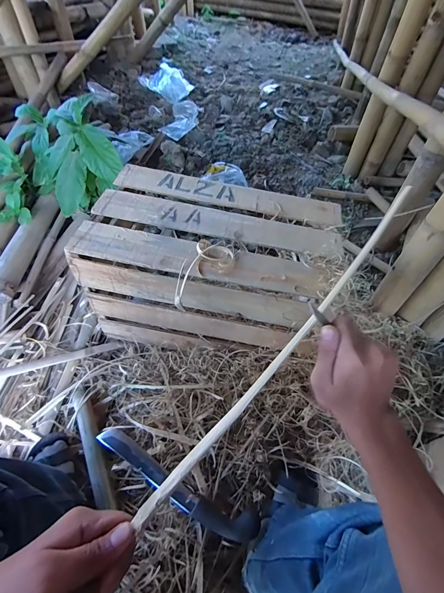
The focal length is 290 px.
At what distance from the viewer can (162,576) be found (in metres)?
0.564

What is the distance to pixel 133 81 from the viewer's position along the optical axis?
6.435 ft

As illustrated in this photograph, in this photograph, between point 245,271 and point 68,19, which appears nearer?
point 245,271

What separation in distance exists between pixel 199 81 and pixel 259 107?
22.85 inches

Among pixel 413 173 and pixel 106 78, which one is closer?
pixel 413 173

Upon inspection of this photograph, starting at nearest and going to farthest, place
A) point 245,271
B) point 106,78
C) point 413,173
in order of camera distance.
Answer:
point 245,271
point 413,173
point 106,78

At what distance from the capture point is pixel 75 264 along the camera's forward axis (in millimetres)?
626

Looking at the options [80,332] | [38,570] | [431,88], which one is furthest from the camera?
[431,88]

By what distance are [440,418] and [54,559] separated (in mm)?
827

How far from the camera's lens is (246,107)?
6.254 feet

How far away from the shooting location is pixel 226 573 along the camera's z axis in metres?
0.593

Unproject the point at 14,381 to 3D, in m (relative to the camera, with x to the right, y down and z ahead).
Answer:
(-0.553, 0.226, 0.775)

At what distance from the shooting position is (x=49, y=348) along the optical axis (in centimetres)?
83.2

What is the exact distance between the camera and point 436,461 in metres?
0.577

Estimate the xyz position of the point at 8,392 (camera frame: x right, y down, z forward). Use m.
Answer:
(-0.557, 0.250, 0.757)

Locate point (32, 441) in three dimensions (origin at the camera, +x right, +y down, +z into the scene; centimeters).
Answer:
(-46.2, 35.3, 70.9)

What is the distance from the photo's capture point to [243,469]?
64.6 centimetres

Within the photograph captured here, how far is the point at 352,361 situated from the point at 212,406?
18.93 inches

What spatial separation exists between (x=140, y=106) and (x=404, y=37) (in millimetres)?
1393

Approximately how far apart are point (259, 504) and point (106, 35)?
6.191 feet

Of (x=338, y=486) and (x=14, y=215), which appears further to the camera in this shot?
(x=14, y=215)

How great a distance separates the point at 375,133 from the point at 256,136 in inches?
25.31

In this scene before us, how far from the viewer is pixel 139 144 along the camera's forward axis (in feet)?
4.827
